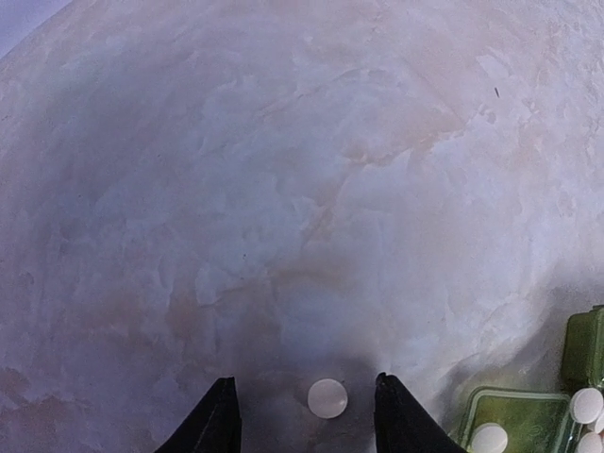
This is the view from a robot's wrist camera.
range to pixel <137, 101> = 123 mm.
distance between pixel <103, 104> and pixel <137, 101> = 19 mm.
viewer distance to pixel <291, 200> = 112 mm.
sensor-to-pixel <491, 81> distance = 125 mm.
